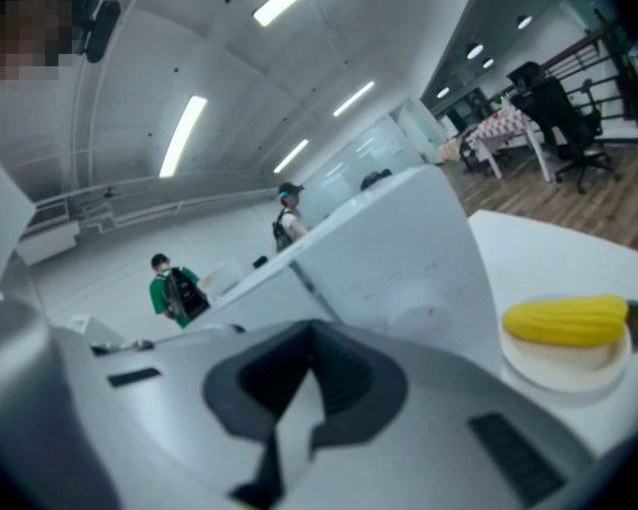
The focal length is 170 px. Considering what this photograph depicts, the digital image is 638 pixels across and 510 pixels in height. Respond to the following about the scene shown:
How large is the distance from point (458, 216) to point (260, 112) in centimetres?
447.5

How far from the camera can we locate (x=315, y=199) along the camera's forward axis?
5.630 m

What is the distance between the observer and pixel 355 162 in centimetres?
463.7

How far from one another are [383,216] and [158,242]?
373.4 centimetres

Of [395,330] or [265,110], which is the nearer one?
[395,330]

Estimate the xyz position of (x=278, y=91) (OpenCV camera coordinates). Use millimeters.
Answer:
(-843, -3464, 2598)

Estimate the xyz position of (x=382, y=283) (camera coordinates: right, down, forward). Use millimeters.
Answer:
(37, 17, 97)

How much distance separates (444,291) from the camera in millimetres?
86

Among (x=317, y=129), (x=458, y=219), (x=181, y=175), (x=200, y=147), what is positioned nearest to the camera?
(x=458, y=219)

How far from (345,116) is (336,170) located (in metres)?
1.697

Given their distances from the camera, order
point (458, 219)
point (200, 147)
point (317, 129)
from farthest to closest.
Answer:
1. point (317, 129)
2. point (200, 147)
3. point (458, 219)

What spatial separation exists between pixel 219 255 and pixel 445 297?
3.812 metres

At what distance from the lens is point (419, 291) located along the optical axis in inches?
3.38

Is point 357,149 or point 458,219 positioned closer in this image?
point 458,219

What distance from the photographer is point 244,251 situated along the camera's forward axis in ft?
12.292

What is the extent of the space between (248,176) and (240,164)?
0.490 m

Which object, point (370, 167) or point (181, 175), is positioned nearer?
point (181, 175)

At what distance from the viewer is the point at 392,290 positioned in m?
0.096

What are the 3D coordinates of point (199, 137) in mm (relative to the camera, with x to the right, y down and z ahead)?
(-2359, -2282, 2419)

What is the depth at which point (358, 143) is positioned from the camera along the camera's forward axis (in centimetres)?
436.5

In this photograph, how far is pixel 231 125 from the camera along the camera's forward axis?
8.941 ft

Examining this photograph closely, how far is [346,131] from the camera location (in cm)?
431.5

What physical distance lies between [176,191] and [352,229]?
4183 mm
